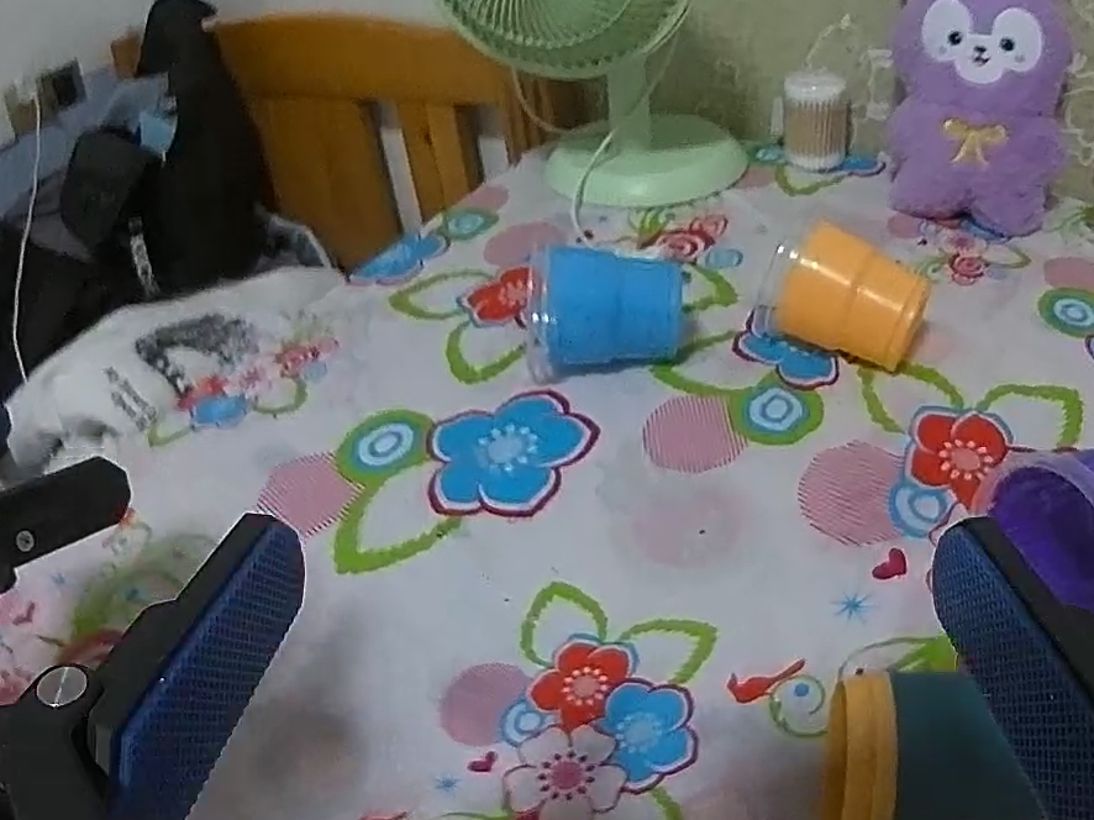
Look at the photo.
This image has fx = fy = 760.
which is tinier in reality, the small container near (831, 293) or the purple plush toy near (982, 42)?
small container
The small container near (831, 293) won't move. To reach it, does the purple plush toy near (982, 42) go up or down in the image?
down
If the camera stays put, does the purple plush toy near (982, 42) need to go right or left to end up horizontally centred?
left
